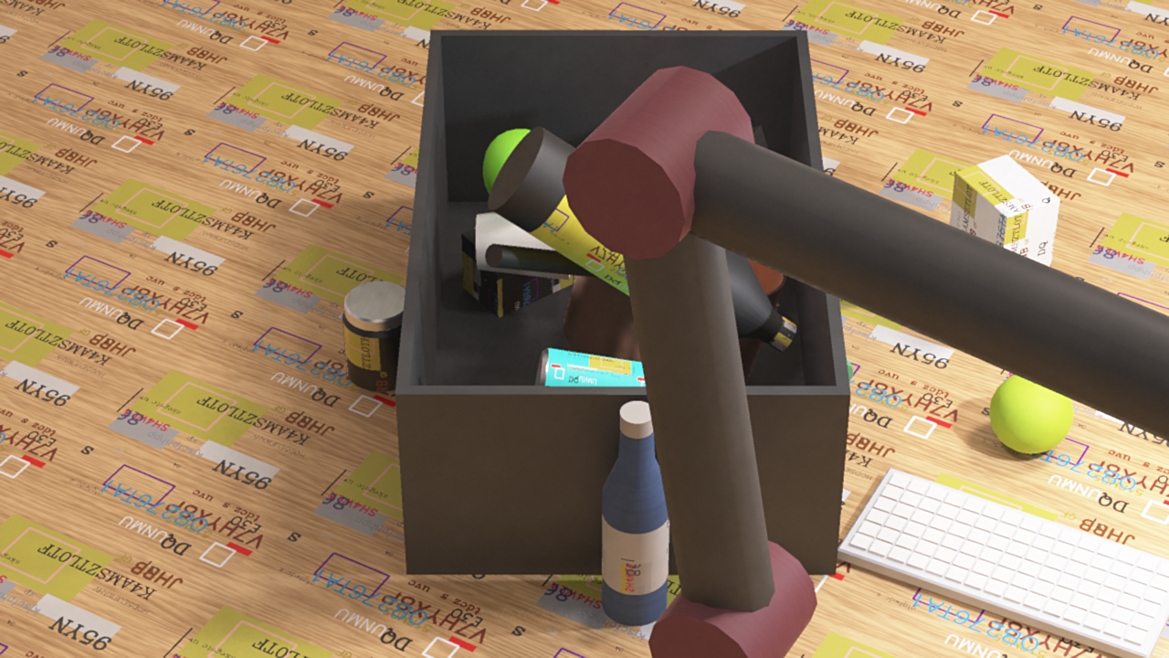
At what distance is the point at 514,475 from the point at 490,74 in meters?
0.59

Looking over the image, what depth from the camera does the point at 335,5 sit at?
10.343 feet

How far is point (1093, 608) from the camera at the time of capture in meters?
2.31

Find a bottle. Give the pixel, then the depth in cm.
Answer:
(635, 526), 223.5 cm

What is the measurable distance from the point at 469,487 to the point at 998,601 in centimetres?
49.4

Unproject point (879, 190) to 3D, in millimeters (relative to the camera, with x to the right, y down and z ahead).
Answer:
(330, -155, 2844)

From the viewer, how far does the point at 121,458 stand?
2.49 meters

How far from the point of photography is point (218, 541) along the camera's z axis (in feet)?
7.88

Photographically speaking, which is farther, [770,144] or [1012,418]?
[770,144]

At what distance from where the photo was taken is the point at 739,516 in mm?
1978

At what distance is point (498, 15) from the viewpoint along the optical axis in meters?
3.13

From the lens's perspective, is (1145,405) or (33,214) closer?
(1145,405)

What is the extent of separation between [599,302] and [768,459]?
0.889ft

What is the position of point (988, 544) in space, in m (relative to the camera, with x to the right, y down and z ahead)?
(0.378, 0.201, 2.372)

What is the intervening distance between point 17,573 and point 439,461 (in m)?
0.42

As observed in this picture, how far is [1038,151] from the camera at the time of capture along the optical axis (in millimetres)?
2903

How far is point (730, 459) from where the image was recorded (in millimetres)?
1947

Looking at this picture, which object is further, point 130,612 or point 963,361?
point 963,361
